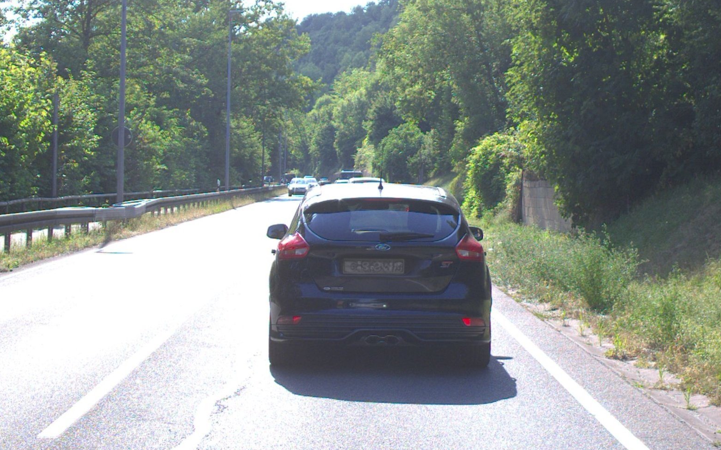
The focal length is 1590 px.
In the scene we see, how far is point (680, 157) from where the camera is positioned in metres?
28.0

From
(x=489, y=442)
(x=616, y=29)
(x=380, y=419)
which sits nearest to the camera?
(x=489, y=442)

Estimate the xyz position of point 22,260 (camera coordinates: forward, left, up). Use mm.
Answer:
(26045, 5535, -585)

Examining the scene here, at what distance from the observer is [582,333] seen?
15.9m

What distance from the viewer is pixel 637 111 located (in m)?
29.4

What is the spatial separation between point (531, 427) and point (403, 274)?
244cm

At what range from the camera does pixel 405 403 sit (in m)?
10.7

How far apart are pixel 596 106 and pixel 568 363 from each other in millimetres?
16566

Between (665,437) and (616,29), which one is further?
(616,29)

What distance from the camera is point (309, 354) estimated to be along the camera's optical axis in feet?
40.5

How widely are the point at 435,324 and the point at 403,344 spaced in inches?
19.5

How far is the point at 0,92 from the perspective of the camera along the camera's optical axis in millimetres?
37241

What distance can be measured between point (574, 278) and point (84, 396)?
1032 cm

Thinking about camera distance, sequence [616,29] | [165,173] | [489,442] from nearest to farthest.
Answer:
[489,442]
[616,29]
[165,173]

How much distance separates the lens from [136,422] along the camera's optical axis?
9783 mm

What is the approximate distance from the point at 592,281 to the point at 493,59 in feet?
164

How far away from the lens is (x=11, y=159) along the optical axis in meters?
39.8

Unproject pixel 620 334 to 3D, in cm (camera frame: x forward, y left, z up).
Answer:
(1538, -251, -105)

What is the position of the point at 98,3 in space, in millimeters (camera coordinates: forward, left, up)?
(72150, 11928, 10002)

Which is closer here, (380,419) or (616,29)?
(380,419)

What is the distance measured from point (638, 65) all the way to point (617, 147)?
60.8 inches

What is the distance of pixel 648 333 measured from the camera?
1497cm

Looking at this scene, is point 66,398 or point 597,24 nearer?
point 66,398
